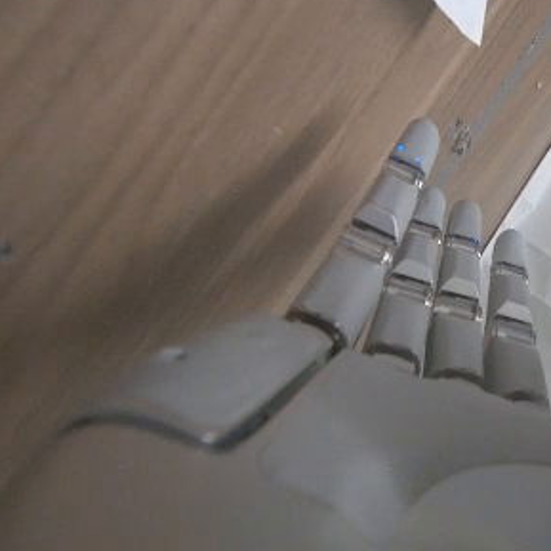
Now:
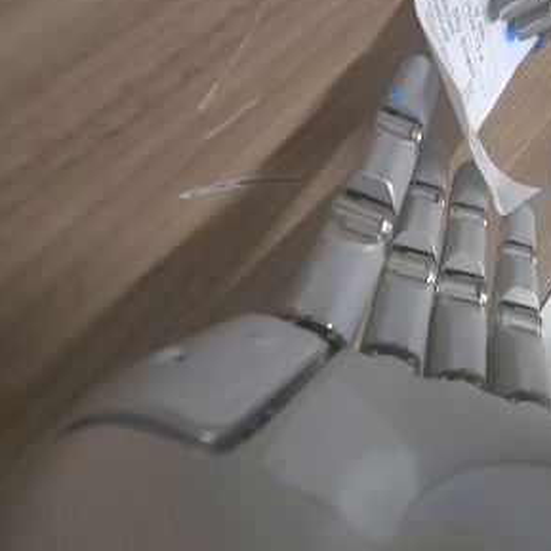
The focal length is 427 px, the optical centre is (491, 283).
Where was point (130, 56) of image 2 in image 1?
out of view
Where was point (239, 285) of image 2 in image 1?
[259, 80]
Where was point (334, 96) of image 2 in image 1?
out of view
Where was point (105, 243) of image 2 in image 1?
[115, 13]
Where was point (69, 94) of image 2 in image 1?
out of view
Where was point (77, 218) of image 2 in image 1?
out of view
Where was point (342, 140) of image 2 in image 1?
out of view
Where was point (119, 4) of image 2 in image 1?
out of view
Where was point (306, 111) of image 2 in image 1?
out of view
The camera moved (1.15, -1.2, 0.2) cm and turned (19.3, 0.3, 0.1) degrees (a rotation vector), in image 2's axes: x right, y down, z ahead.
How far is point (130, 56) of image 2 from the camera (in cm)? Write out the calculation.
Same point in image 1: out of view, so can't triangulate
Depth ≈ 9.6 cm
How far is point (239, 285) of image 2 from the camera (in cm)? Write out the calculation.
Same point in image 1: (259, 80)
Lens distortion: small, but non-square pixels can throw off triangulation
Depth ≈ 14.7 cm
